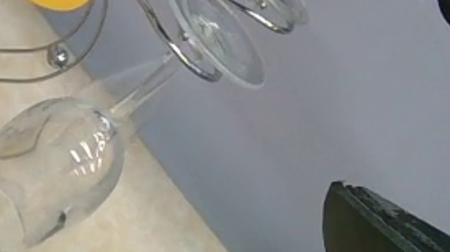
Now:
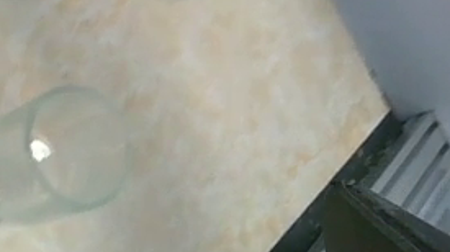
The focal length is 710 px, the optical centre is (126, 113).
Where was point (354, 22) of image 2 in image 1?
[226, 232]
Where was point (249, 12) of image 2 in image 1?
[123, 240]
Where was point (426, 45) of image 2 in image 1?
[292, 243]
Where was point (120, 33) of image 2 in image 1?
out of view
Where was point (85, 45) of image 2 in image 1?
out of view
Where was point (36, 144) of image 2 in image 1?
out of view
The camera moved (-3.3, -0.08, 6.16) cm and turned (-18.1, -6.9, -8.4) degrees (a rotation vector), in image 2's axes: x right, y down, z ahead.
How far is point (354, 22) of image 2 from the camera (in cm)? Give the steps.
In image 1: (226, 232)
Lens distortion: small
With the camera's turn undone = (226, 232) rotated by (18.1, 6.9, 8.4) degrees = (312, 27)
Parallax in x = 312 - 354 = -42 px
Pixels from centre = 312 - 126 = 186 px
Depth = (focal length · move right - pixels from centre · move ahead) / parallax = (710 · (-3.3) - 186 · 6.16) / (-42) = (-2343 - 1145.76) / (-42) = -3488.76 / (-42) = 83.1 cm
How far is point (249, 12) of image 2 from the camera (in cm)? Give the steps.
In image 1: (123, 240)
Lens distortion: small
With the camera's turn undone = (123, 240) rotated by (18.1, 6.9, 8.4) degrees = (207, 19)
Parallax in x = 207 - 249 = -42 px
Pixels from centre = 207 - 126 = 81 px
Depth = (focal length · move right - pixels from centre · move ahead) / parallax = (710 · (-3.3) - 81 · 6.16) / (-42) = (-2343 - 498.96) / (-42) = -2841.96 / (-42) = 67.7 cm
